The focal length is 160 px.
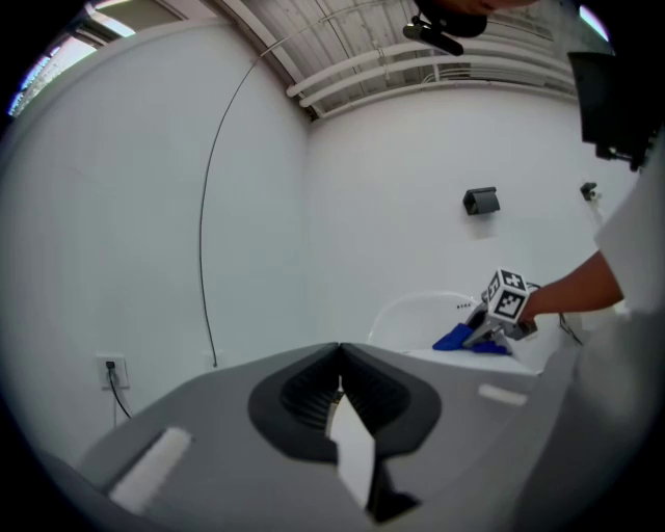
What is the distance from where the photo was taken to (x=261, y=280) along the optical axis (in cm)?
72.1

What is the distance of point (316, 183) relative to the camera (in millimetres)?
1257

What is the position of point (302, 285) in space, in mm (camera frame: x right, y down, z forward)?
(-201, 127, 1007)

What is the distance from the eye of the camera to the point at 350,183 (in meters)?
1.128

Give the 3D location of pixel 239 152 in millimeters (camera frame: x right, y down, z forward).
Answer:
(-507, -614, 659)

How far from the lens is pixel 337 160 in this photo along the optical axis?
1228mm

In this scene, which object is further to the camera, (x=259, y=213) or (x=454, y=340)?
(x=259, y=213)

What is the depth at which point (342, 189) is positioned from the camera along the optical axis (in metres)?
1.146

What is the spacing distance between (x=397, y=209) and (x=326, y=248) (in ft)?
1.814

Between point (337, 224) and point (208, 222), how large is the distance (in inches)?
31.52

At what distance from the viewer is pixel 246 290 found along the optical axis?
63.8 centimetres

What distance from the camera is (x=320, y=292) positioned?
1072 millimetres

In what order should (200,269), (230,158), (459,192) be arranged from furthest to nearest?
(459,192), (230,158), (200,269)

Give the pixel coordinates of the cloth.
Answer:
[455,338]

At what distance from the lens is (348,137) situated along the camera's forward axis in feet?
4.070

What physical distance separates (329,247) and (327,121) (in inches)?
62.53

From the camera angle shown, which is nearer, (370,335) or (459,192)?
(370,335)

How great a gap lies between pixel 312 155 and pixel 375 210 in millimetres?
945
